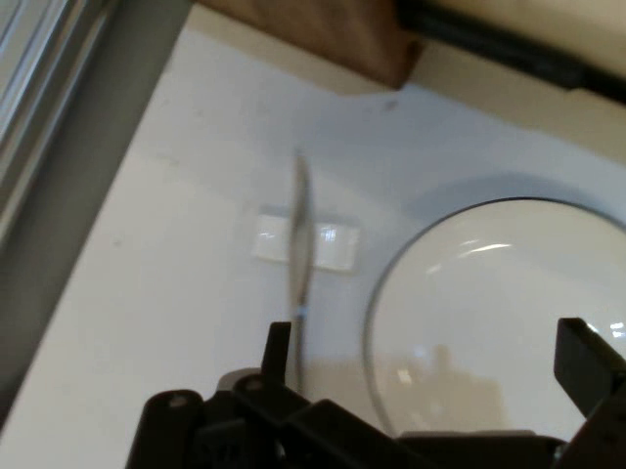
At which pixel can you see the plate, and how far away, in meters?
(500, 292), 0.371 meters

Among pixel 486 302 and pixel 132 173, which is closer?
pixel 486 302

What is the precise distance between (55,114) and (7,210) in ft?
0.299

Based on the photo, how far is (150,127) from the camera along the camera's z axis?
0.472 metres

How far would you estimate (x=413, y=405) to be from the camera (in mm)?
372

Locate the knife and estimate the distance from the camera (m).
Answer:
[299, 211], 0.422 m

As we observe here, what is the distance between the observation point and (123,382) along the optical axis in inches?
17.06

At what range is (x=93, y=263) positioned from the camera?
461 mm

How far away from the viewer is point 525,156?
0.389 m

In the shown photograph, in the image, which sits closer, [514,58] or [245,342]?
[514,58]

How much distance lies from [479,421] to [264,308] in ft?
0.520

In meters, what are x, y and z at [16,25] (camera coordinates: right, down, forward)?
(-0.260, -0.183, 0.522)

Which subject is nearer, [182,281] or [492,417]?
[492,417]

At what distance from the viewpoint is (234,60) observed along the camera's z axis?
0.462 meters

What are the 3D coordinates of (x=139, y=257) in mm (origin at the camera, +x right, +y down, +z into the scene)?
(-132, 18, 451)

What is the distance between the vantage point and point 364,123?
0.423 meters

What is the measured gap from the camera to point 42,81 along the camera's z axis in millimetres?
512

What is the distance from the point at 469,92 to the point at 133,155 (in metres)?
0.259

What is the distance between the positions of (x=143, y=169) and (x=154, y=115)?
4.5 cm
